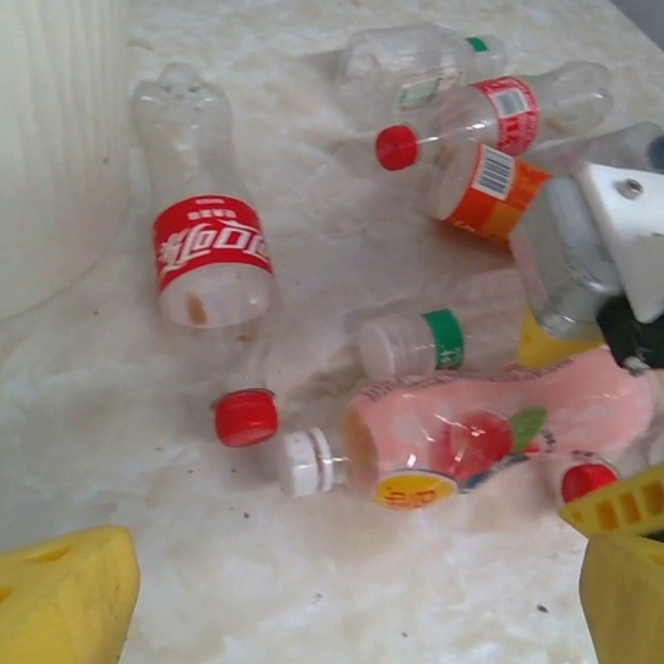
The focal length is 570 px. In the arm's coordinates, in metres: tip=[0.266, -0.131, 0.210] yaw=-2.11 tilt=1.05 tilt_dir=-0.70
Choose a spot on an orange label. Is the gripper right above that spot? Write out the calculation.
Orange label: pixel (504, 186)
Spot straight below the gripper: (239, 655)
Offset right in the picture ≈ 0.135 m
Offset up in the picture ≈ 0.275 m
Picture right, in the arm's axes = (cos(yaw), sin(yaw)) = (cos(-2.11), sin(-2.11)) = (-0.513, -0.858)
Picture up, in the arm's axes = (-sin(yaw), cos(yaw)) = (0.858, -0.513)
Move = offset right × picture right + offset up × picture up = 0.135 × (-0.513, -0.858) + 0.275 × (0.858, -0.513) = (0.167, -0.257) m
Target = tip + move = (0.266, -0.131) + (0.167, -0.257) = (0.433, -0.388) m
Distance to move = √(0.167² + (-0.257)²) = 0.306 m
Lined up (within 0.02 m)? 0.306 ≥ 0.02, so no
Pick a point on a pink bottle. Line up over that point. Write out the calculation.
Pink bottle: pixel (415, 440)
Spot straight below the gripper: (239, 655)
Offset right in the picture ≈ 0.062 m
Offset up in the picture ≈ 0.085 m
Picture right, in the arm's axes = (cos(yaw), sin(yaw)) = (cos(-2.11), sin(-2.11)) = (-0.513, -0.858)
Picture up, in the arm's axes = (-sin(yaw), cos(yaw)) = (0.858, -0.513)
Move = offset right × picture right + offset up × picture up = 0.062 × (-0.513, -0.858) + 0.085 × (0.858, -0.513) = (0.041, -0.097) m
Target = tip + move = (0.266, -0.131) + (0.041, -0.097) = (0.307, -0.228) m
Distance to move = √(0.041² + (-0.097)²) = 0.105 m
Already lined up (within 0.02 m)? 0.105 ≥ 0.02, so no
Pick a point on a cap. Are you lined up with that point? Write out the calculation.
Cap: pixel (244, 412)
Spot straight below the gripper: (239, 655)
Offset right in the picture ≈ -0.014 m
Offset up in the picture ≈ 0.098 m
Picture right, in the arm's axes = (cos(yaw), sin(yaw)) = (cos(-2.11), sin(-2.11)) = (-0.513, -0.858)
Picture up, in the arm's axes = (-sin(yaw), cos(yaw)) = (0.858, -0.513)
Move = offset right × picture right + offset up × picture up = -0.014 × (-0.513, -0.858) + 0.098 × (0.858, -0.513) = (0.091, -0.038) m
Target = tip + move = (0.266, -0.131) + (0.091, -0.038) = (0.357, -0.169) m
Distance to move = √(0.091² + (-0.038)²) = 0.099 m
Lined up (within 0.02 m)? 0.099 ≥ 0.02, so no
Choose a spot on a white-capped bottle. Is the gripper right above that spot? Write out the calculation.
White-capped bottle: pixel (396, 68)
Spot straight below the gripper: (239, 655)
Offset right in the picture ≈ 0.063 m
Offset up in the picture ≈ 0.389 m
Picture right, in the arm's axes = (cos(yaw), sin(yaw)) = (cos(-2.11), sin(-2.11)) = (-0.513, -0.858)
Picture up, in the arm's axes = (-sin(yaw), cos(yaw)) = (0.858, -0.513)
Move = offset right × picture right + offset up × picture up = 0.063 × (-0.513, -0.858) + 0.389 × (0.858, -0.513) = (0.301, -0.254) m
Target = tip + move = (0.266, -0.131) + (0.301, -0.254) = (0.567, -0.385) m
Distance to move = √(0.301² + (-0.254)²) = 0.394 m
Lined up (within 0.02 m)? 0.394 ≥ 0.02, so no
